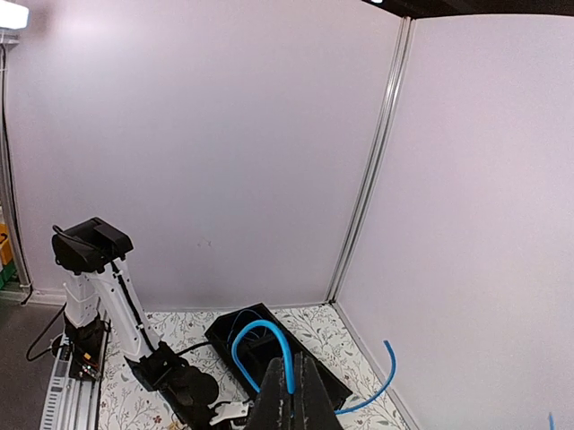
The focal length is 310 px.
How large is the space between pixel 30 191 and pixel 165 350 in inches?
22.23

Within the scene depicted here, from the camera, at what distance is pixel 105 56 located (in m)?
0.544

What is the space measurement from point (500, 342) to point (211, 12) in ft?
3.022

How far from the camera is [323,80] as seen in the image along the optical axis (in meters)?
0.729

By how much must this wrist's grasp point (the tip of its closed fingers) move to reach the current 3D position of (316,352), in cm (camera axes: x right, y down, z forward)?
(7.7, 34.0, 70.4)

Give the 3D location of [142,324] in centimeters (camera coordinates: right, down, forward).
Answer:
(-24.1, 18.5, 44.3)

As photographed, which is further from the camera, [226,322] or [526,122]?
[226,322]

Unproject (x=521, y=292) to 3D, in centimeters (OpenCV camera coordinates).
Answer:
(42.0, 14.3, 42.7)

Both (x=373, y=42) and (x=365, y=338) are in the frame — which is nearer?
(x=373, y=42)

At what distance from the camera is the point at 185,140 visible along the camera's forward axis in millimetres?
694

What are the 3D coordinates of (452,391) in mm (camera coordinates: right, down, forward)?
(365, 398, 531)

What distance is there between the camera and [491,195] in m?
0.510

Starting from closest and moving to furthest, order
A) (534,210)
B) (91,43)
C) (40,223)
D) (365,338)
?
1. (534,210)
2. (91,43)
3. (40,223)
4. (365,338)

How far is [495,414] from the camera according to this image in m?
0.415

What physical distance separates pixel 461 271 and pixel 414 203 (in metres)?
0.216

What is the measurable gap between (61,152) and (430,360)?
1023 millimetres

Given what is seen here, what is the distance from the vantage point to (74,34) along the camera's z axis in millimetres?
493

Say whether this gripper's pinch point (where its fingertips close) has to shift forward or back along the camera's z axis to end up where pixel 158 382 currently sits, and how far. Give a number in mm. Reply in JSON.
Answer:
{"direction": "forward", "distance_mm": 350}

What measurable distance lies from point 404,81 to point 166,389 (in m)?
0.912

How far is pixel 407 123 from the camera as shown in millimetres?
747

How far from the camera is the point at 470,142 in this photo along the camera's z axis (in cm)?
55.7

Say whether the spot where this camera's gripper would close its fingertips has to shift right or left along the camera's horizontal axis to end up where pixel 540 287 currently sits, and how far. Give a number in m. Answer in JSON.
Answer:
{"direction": "right", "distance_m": 0.433}

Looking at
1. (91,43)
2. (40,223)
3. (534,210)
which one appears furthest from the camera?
(40,223)

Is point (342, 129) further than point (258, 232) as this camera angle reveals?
No

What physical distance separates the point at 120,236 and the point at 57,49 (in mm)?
490

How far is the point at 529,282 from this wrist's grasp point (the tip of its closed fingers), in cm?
53.8

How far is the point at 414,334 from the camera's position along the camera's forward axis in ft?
2.218
